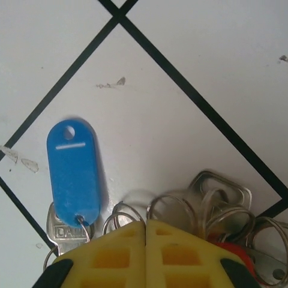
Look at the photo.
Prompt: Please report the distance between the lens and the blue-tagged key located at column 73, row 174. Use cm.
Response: Roughly 10.7 cm from the viewpoint.

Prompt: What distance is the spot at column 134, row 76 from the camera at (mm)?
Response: Somewhere near 99 mm.

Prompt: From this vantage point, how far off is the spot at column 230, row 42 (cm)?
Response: 8.9 cm, roughly.

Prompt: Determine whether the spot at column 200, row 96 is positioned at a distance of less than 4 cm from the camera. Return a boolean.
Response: False

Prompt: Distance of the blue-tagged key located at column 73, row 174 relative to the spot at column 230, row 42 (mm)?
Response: Estimated: 84 mm.

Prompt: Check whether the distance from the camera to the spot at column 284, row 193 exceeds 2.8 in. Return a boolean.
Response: True

